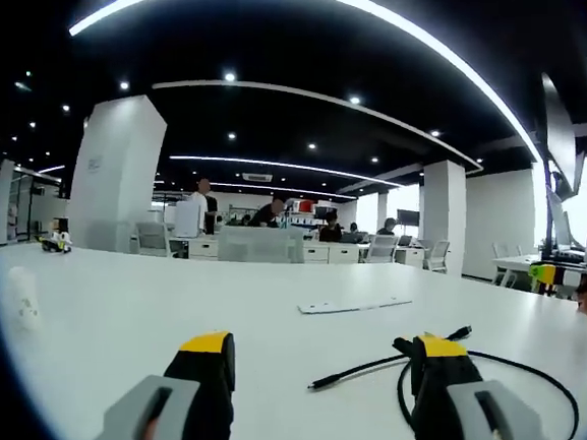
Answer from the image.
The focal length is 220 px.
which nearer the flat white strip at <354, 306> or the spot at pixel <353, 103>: flat white strip at <354, 306>
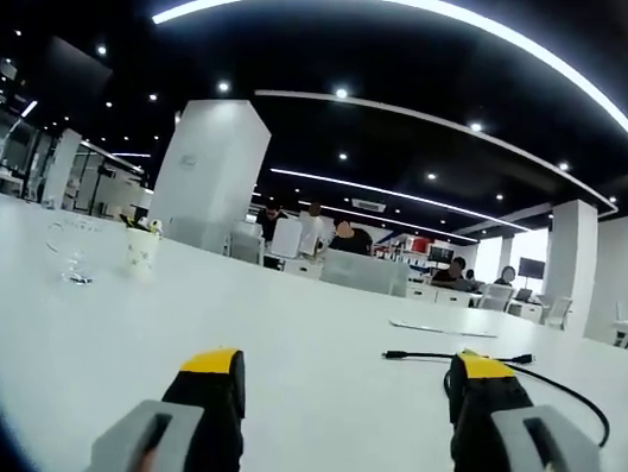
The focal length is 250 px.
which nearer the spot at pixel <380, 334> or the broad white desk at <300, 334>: broad white desk at <300, 334>
